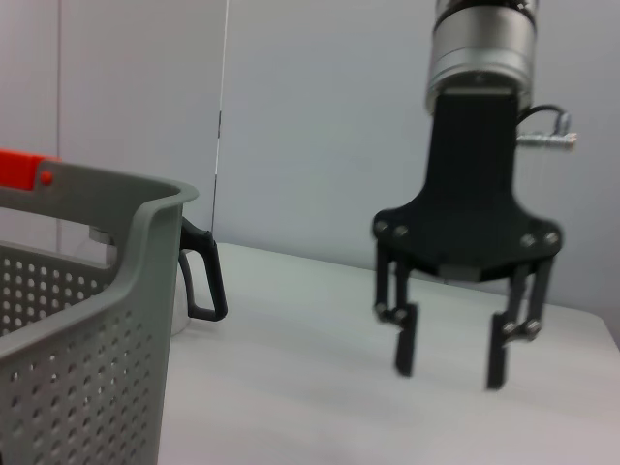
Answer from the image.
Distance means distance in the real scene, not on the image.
Question: Distance, the point at (571, 47) to the point at (133, 416)? Tell me briefly.
Answer: Best guess: 0.734 m.

Question: What's the distance from my viewpoint to the point at (133, 416)? Tell me briefly.
Answer: Maybe 0.308 m.

Question: Tell me how far into the scene the point at (261, 309) sits, measured from the camera. Tell me briefly.
Answer: The camera is 0.688 m from the point at (261, 309).

Question: Estimate the distance between the camera and the point at (30, 418). Tell me briefly.
Answer: It's roughly 0.230 m from the lens.

Question: Which is the more distant of the point at (571, 47) and the point at (229, 171)? Tell me briefly.
Answer: The point at (229, 171) is further away.

